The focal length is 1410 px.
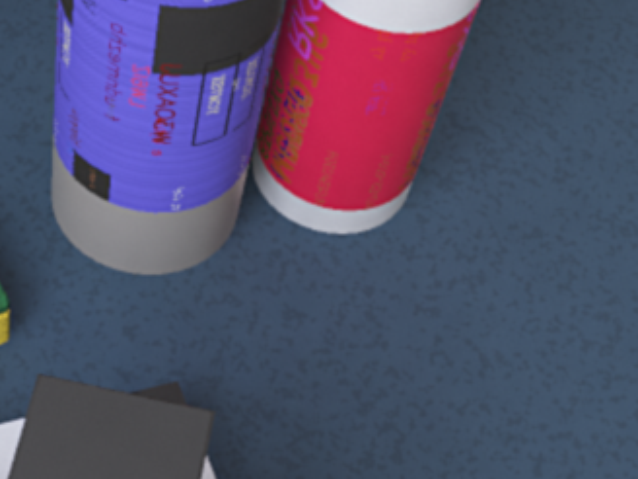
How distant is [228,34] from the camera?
17.71 inches

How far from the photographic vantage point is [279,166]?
0.56m

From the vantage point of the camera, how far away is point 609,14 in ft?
2.24

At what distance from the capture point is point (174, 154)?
49.0 cm

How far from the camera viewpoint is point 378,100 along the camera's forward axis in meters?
0.51

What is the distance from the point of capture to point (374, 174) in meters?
0.55

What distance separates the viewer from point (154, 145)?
0.48m
